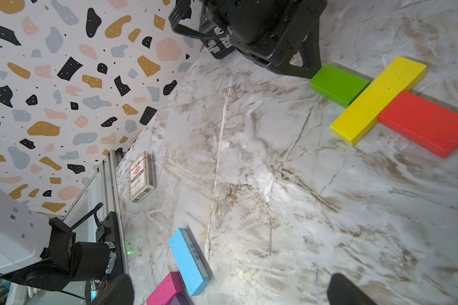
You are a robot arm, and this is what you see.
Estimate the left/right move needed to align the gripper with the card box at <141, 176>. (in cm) 18.6 cm to the left.
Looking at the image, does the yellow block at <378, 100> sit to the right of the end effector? Yes.
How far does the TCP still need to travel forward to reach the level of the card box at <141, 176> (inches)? Roughly 11.7 in.
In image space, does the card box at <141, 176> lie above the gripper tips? Yes.
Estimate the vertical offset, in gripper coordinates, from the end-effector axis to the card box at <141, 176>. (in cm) 10.6 cm down.
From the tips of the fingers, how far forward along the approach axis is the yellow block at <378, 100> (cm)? Roughly 14.6 cm.
